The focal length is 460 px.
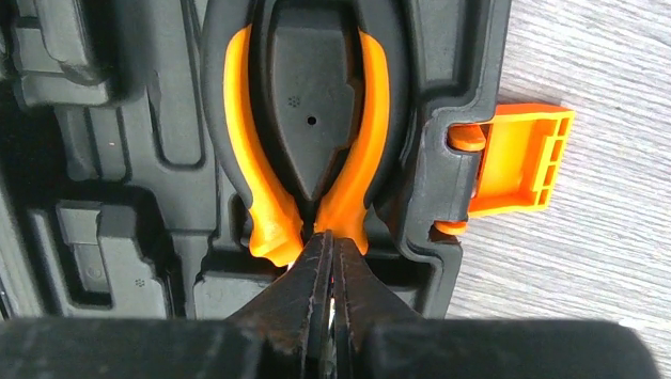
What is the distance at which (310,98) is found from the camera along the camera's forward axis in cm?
13.1

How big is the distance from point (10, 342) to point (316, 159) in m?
0.107

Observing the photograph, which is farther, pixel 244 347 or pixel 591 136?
pixel 591 136

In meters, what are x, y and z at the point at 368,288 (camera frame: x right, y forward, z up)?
(0.007, 0.098, -0.021)

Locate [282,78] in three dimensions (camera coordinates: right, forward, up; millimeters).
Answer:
(-15, 129, 31)

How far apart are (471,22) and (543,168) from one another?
0.066 meters

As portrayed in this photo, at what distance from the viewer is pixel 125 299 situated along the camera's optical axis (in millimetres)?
168

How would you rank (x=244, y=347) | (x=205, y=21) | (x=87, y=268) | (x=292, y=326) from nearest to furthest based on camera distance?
(x=244, y=347), (x=292, y=326), (x=205, y=21), (x=87, y=268)

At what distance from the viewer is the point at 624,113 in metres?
0.157

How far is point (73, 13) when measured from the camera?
12.7cm

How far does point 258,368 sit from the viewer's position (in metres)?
0.040

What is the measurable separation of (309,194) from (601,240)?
0.121 meters

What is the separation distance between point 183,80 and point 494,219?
0.406 ft

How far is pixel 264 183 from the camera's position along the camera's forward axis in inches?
5.38

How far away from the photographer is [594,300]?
19.5 cm

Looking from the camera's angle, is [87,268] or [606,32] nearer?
[606,32]

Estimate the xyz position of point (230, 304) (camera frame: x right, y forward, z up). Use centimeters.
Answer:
(-3.9, 16.9, -4.2)

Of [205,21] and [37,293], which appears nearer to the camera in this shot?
[205,21]

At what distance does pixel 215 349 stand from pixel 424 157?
0.349 feet

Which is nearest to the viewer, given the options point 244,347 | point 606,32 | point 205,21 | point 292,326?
point 244,347

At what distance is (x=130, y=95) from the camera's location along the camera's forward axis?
0.495ft

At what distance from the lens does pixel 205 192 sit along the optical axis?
0.165m
